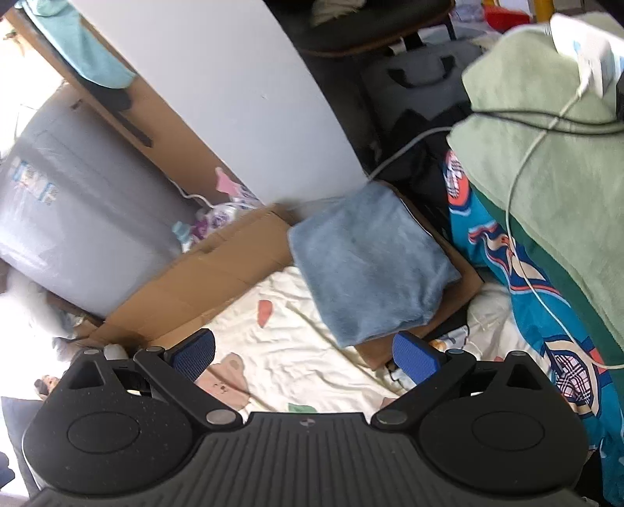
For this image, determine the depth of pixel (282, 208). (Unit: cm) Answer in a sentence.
Relative to the camera, pixel (282, 208) sits at a depth of 63.6cm.
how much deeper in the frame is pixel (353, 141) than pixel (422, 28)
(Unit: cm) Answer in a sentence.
Pixel (353, 141) is farther from the camera than pixel (422, 28) by 35.7cm.
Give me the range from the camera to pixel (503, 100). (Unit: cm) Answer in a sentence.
The camera is separated from pixel (503, 100) by 21.8cm.
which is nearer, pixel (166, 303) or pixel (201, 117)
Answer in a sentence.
Between pixel (201, 117) and pixel (166, 303), the nearer to the camera turns out to be pixel (201, 117).
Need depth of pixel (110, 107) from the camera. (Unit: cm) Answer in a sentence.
Pixel (110, 107) sits 56.2cm from the camera.
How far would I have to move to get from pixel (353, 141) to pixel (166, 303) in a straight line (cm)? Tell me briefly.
Straight-line distance, pixel (353, 141) to pixel (166, 303): 76.4cm.
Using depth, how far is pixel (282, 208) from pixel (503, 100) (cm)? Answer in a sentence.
The distance separating pixel (282, 208) and pixel (503, 100) is roughly 49.8cm.
